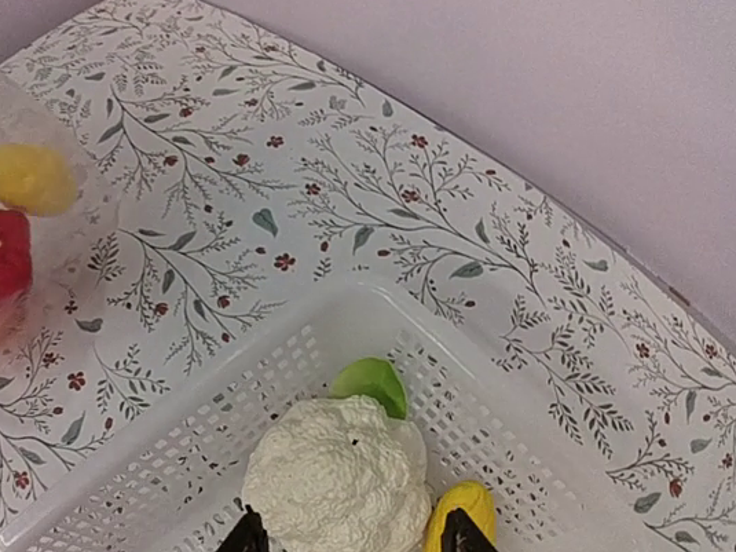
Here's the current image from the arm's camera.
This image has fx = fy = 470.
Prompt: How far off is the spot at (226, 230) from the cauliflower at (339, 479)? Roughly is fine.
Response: Going straight from the cauliflower at (339, 479) to the spot at (226, 230) covers 25 cm.

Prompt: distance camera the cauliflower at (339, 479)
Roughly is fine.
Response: From where the picture was taken, the cauliflower at (339, 479) is about 23 cm away.

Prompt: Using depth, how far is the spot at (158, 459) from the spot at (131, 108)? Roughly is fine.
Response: The distance separating the spot at (158, 459) and the spot at (131, 108) is roughly 42 cm.

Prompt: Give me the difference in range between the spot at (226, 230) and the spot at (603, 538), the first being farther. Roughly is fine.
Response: Compared with the spot at (603, 538), the spot at (226, 230) is farther from the lens by 18 cm.

